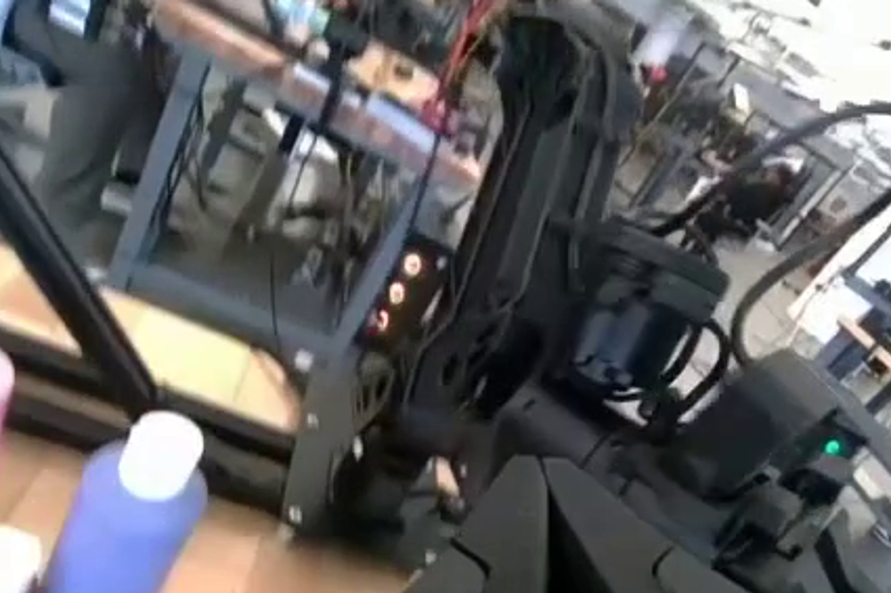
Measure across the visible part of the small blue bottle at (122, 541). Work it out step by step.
Actual span ≈ 4.4 cm
Edge pixels: (67, 520), (173, 561)
Span in the image = sqrt((173 - 67)^2 + (561 - 520)^2) = 114 px
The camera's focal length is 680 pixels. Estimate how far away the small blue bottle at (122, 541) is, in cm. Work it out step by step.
Depth = focal length * actual span / span in the image = 680 * 4.4 / 114 = 26.2 cm
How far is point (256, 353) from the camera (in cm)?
63.0
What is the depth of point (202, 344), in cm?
59.9
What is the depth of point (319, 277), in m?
2.186
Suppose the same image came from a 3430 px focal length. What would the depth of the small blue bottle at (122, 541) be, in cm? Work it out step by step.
Depth = focal length * actual span / span in the image = 3430 * 4.4 / 114 = 132.4 cm
